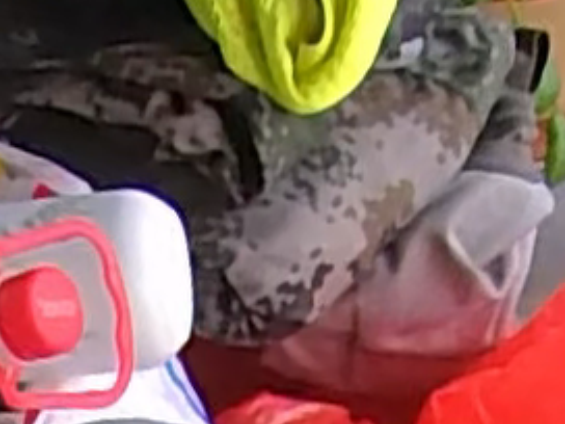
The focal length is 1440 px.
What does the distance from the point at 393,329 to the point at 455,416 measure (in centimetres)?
7.4

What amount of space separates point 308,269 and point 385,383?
13.6 cm

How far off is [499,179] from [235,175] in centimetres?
16.1

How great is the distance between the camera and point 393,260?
0.81m

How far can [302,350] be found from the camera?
82.1 cm

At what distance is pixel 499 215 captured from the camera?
82.4cm

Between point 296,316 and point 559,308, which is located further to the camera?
point 559,308

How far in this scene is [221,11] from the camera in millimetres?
761

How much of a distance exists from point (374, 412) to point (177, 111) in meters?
0.23

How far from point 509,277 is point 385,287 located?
0.269ft

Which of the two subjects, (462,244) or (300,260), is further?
(462,244)

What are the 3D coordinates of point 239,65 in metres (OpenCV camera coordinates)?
(-0.023, -0.079, 0.769)

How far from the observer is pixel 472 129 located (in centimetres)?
84.5

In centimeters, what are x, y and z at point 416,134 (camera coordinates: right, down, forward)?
(7.4, -4.3, 80.2)

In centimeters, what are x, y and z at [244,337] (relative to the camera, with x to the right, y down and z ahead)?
(-2.0, 6.5, 75.2)

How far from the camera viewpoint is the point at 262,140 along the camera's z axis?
733 mm

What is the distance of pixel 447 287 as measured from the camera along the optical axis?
2.671 feet

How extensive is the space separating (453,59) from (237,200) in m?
0.21

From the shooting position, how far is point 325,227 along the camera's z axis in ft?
2.44

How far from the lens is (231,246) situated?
0.73 meters
